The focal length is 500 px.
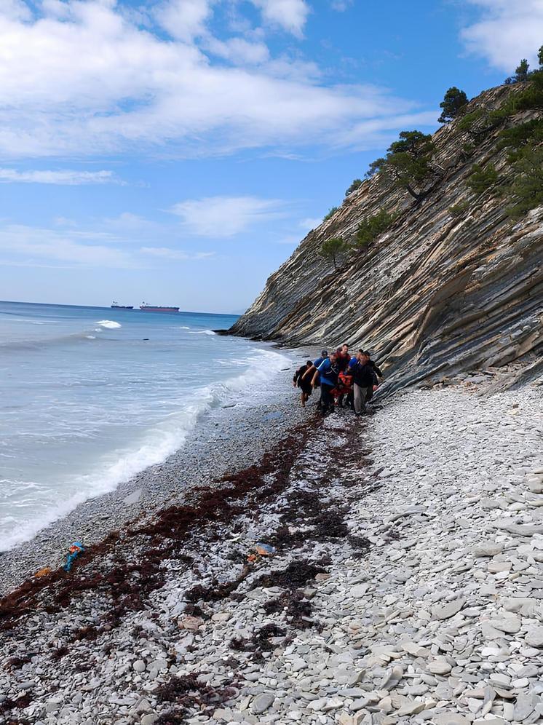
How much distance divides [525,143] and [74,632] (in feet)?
127

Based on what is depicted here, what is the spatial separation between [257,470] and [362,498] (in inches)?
146

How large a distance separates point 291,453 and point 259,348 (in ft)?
131

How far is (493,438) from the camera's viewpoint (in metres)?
10.9

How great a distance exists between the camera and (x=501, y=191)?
3034cm

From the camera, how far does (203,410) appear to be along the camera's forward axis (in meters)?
21.2

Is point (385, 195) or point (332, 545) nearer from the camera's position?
point (332, 545)

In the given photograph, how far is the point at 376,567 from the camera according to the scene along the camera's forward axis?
7.05 meters

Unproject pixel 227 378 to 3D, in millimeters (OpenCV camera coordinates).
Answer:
(-2689, 1000, 30453)

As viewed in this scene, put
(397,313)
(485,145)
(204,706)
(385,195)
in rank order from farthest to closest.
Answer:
(385,195) > (485,145) > (397,313) > (204,706)

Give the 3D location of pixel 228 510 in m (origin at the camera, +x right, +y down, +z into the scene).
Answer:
(-0.89, 3.10, 10.45)

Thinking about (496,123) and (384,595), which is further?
(496,123)

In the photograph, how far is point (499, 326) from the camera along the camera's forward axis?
18.2 m

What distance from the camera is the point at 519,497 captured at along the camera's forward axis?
24.9 ft

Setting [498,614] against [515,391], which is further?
[515,391]

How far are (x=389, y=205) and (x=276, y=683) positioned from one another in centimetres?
5657

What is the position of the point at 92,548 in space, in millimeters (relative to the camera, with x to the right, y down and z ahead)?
(-3362, 3484, 9344)

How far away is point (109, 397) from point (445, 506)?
770 inches

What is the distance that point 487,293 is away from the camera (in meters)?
18.9

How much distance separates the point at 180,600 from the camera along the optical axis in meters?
7.23

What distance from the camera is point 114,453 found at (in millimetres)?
15430

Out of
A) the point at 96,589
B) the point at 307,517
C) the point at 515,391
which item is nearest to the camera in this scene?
the point at 96,589

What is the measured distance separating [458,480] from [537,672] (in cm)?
506
